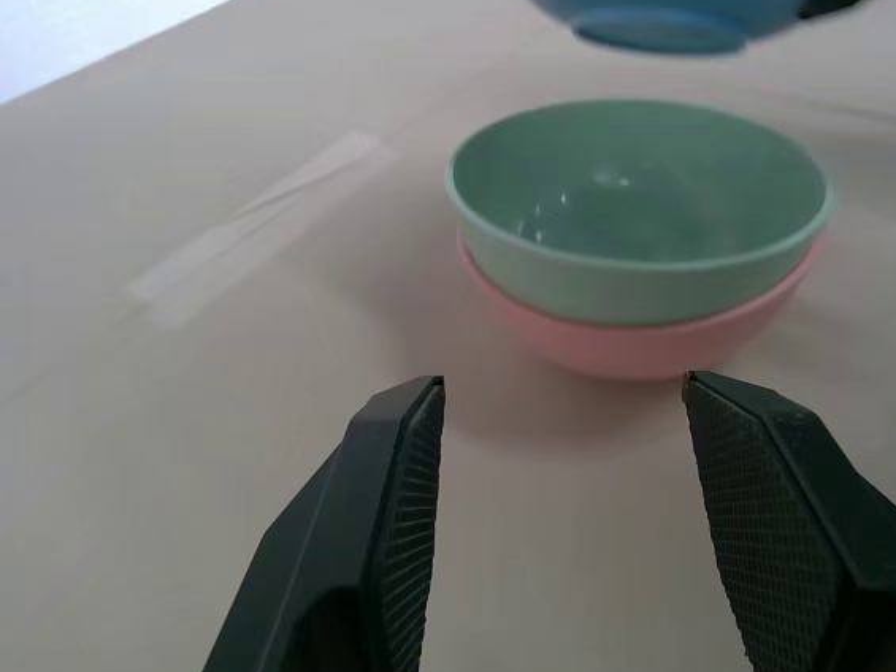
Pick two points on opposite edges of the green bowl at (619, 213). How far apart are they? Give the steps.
Actual span ≈ 12.1 cm
Opposite edges: (460, 213), (830, 213)
Apparent span = 830 − 460 = 370 px
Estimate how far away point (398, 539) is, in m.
0.065
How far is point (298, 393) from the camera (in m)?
0.267
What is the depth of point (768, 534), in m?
0.071
